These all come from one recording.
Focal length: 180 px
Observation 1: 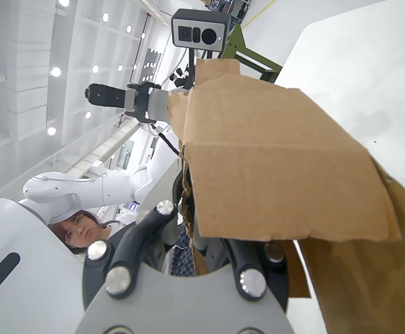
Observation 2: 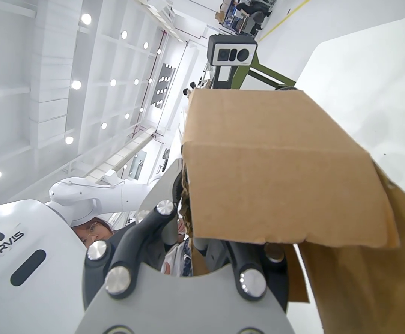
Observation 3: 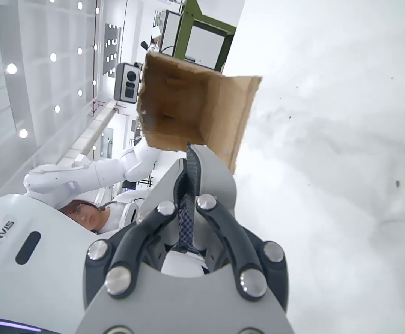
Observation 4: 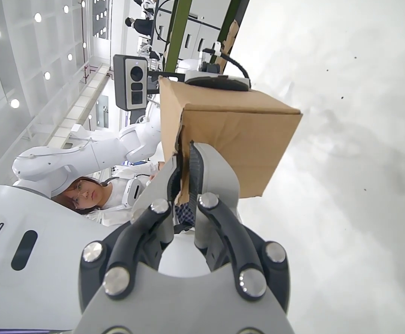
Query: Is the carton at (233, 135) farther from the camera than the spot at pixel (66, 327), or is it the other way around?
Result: The spot at pixel (66, 327).
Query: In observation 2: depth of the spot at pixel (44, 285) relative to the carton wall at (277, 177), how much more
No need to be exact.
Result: 22 cm.
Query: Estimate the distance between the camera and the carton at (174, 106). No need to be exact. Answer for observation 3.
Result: 22 cm.
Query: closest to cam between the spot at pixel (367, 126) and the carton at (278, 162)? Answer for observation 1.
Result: The carton at (278, 162).
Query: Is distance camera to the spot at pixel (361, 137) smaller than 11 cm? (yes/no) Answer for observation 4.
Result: No.
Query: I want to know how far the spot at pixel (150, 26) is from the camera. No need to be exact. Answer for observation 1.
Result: 561 cm.
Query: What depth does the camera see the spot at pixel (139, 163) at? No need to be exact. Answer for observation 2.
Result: 615 cm.
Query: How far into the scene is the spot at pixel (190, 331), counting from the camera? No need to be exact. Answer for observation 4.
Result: 5 cm.
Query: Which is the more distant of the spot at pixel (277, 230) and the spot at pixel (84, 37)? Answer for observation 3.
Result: The spot at pixel (84, 37).
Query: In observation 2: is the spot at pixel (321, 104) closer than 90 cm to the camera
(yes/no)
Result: Yes.
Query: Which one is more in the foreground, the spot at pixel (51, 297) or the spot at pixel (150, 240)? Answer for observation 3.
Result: The spot at pixel (150, 240).
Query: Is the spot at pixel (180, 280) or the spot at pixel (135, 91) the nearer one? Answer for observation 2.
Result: The spot at pixel (180, 280).
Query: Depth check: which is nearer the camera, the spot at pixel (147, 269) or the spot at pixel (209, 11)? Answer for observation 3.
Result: The spot at pixel (147, 269).
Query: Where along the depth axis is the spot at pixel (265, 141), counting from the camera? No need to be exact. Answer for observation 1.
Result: 7 cm.
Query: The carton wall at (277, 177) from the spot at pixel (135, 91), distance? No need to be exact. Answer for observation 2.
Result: 688 cm.
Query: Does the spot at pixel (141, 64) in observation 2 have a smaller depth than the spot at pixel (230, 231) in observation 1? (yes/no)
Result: No.
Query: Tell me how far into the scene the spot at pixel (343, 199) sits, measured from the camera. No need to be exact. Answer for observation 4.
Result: 23 cm.
